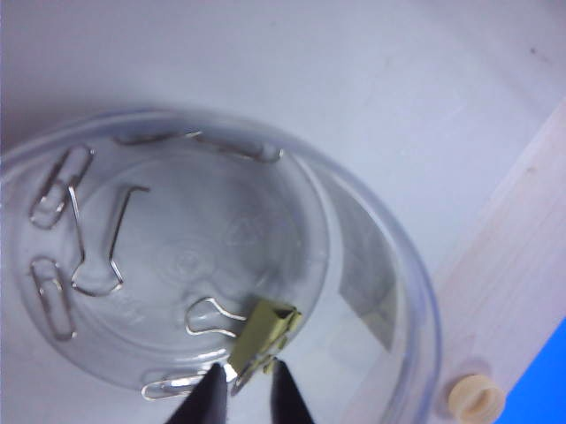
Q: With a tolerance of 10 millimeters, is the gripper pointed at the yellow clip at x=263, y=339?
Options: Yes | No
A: No
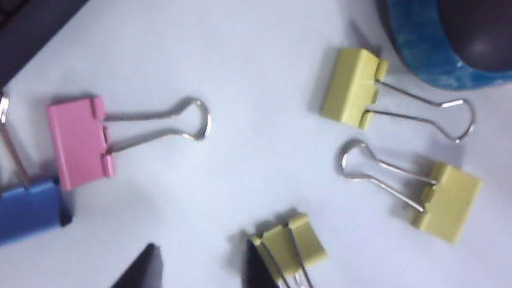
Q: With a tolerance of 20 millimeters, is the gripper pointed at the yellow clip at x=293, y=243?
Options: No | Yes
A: No
